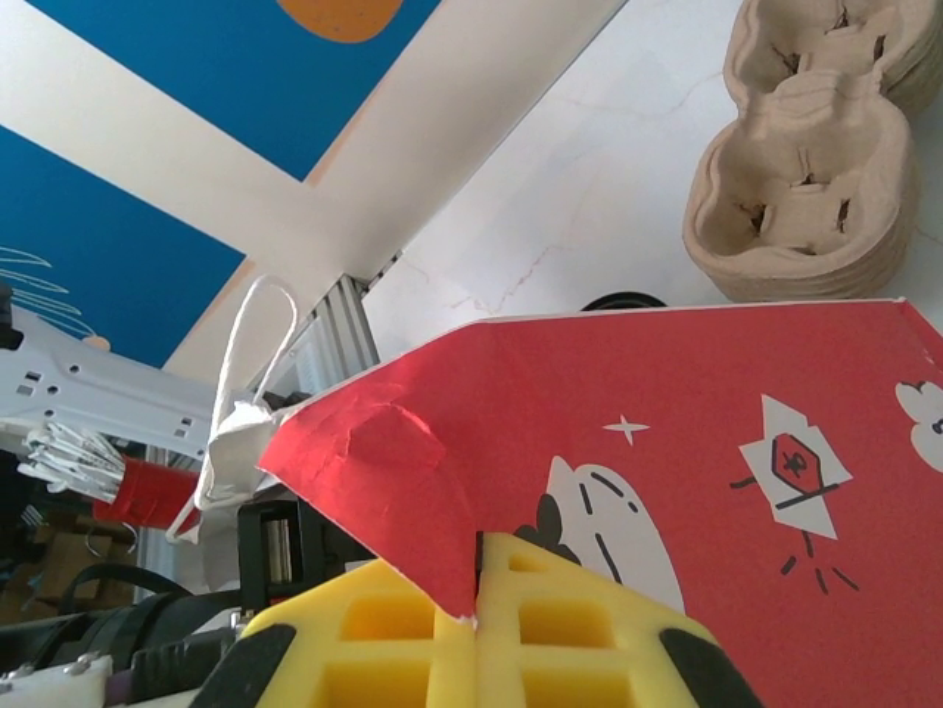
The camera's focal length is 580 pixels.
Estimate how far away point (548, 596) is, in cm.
7.1
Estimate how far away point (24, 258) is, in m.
0.665
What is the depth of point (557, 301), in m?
0.517
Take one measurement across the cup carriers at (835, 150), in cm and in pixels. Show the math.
Physical span: about 10.1 cm
Edges: (722, 131), (911, 164)
Span in the image = sqrt((911 - 722)^2 + (164 - 131)^2) = 192 px
